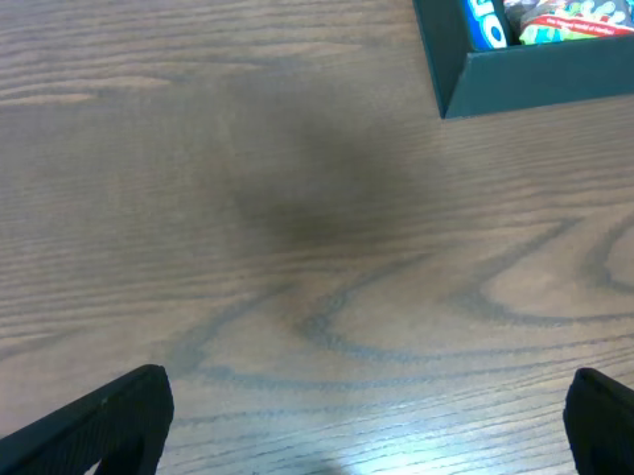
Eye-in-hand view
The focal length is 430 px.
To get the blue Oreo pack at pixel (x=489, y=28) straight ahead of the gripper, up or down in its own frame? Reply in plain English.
In the gripper's frame, the vertical direction toward the blue Oreo pack at pixel (x=489, y=28) is up.
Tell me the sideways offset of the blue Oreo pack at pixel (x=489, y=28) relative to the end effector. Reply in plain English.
The horizontal offset in the image from the tool tip to the blue Oreo pack at pixel (x=489, y=28) is 89 mm to the right.
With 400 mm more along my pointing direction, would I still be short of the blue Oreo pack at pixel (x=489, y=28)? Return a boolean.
False
